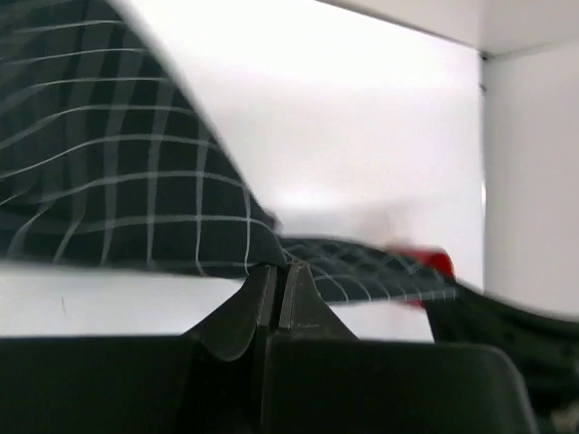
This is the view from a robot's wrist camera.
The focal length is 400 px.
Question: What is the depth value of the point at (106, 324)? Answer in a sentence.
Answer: The point at (106, 324) sits about 37.1 cm away.

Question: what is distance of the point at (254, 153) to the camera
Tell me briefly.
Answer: Somewhere near 46.6 cm.

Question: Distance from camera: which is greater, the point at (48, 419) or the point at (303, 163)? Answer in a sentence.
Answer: The point at (303, 163) sits farther back.

